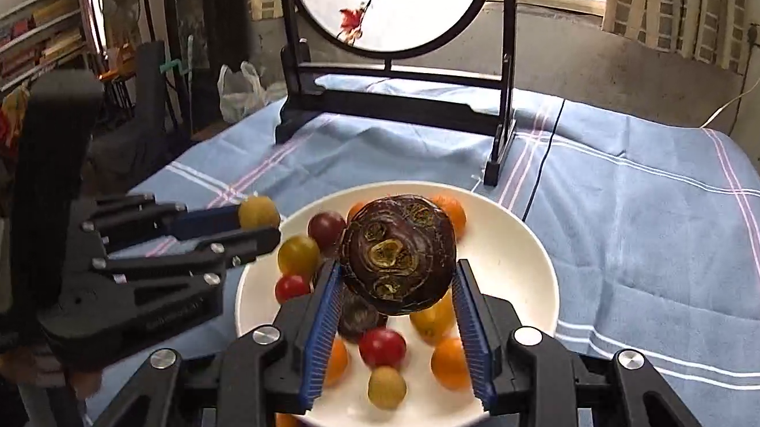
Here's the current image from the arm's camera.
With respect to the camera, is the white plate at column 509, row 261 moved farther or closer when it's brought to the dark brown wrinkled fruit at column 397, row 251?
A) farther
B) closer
B
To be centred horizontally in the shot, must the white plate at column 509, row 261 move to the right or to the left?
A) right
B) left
B
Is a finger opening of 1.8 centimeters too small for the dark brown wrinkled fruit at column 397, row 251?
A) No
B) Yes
B
